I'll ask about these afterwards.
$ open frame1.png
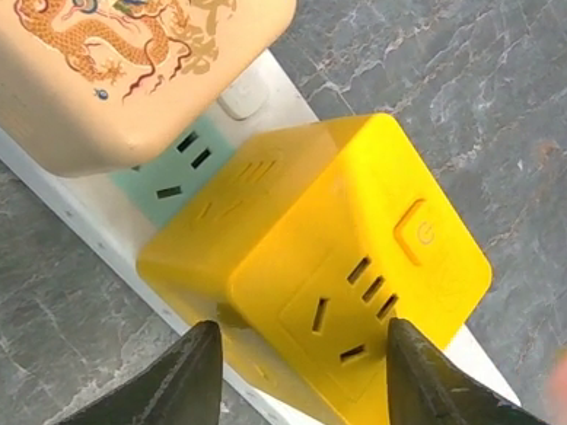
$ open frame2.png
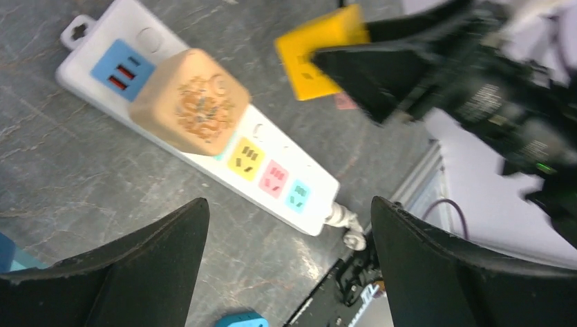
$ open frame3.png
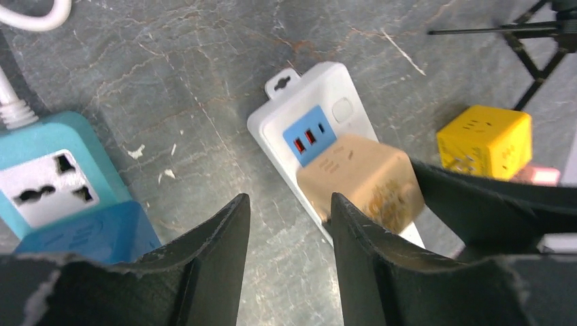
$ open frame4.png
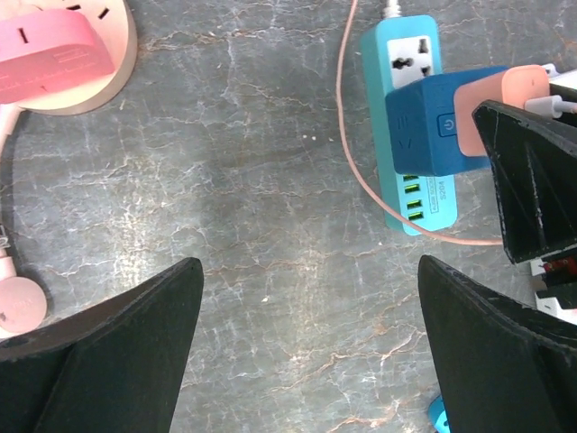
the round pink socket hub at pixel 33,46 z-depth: 18.2 cm.
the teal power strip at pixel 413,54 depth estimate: 27.2 cm.
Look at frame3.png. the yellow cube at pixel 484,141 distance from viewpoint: 26.9 cm.
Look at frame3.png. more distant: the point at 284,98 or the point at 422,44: The point at 422,44.
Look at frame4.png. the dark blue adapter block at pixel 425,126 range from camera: 22.4 cm.
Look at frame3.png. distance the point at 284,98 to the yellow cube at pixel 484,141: 19.6 cm.
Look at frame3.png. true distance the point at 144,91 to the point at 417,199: 18.4 cm.
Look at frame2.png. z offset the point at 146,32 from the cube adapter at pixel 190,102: 3.3 cm.
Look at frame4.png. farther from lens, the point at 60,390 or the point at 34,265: The point at 34,265.
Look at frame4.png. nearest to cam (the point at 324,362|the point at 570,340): The point at 570,340.
